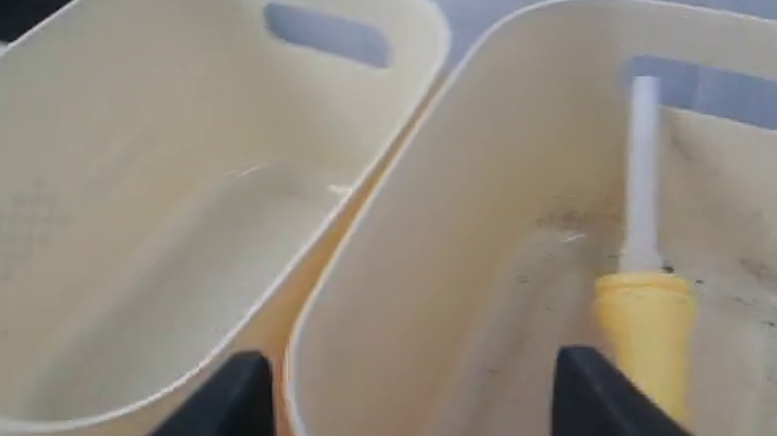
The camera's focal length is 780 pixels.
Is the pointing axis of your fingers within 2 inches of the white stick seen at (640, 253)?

No

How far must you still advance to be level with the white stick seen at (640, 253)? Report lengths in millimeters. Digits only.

185

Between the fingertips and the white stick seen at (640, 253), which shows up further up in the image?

The white stick seen at (640, 253)

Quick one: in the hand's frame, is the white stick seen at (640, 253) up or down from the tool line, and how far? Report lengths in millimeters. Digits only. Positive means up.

-60

